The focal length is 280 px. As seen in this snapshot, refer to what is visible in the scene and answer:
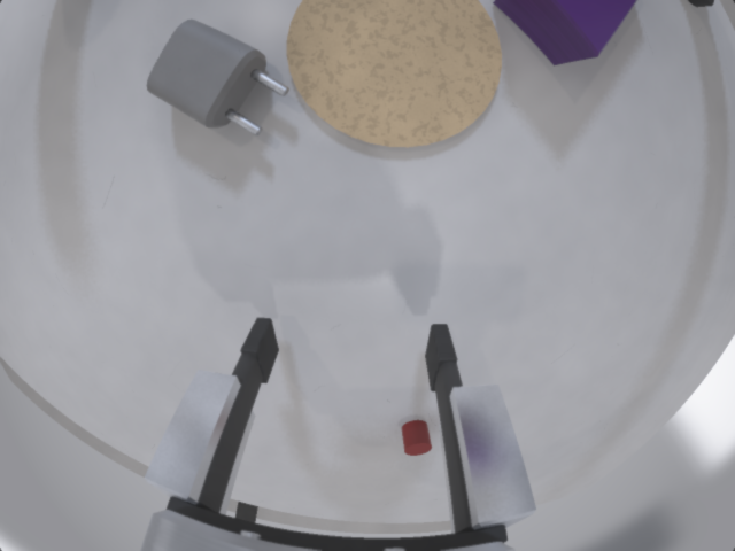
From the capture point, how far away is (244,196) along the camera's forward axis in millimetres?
121

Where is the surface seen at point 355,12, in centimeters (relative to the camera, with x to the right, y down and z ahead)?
(-0.5, -10.8, 8.1)

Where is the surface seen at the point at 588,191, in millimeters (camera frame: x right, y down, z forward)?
(126, -48, 123)

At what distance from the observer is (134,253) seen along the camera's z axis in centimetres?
13.0

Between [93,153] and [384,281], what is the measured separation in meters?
0.189

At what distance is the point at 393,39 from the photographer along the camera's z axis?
0.088 meters

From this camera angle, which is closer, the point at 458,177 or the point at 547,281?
the point at 458,177

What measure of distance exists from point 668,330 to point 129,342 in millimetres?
533

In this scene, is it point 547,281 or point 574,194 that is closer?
point 574,194

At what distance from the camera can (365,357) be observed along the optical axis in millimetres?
169

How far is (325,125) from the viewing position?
109 mm

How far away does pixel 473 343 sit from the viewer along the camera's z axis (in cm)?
16.8

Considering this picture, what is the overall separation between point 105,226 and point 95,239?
0.016 metres

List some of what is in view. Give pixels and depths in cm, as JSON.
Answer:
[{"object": "cylinder", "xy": [416, 437], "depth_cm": 19.0}, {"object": "coaster", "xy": [395, 67], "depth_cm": 9.4}, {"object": "charger", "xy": [209, 76], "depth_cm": 7.5}]

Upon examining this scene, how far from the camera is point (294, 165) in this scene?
4.57 inches

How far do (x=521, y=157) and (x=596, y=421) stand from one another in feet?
1.230

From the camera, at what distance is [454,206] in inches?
5.01
